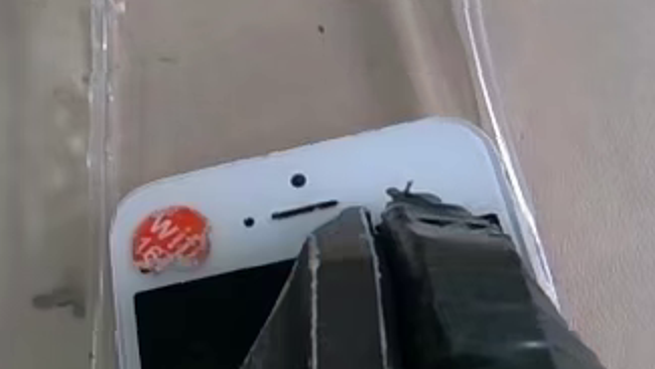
How much jaw opening does the red sticker near (168, 242) require?
11 mm
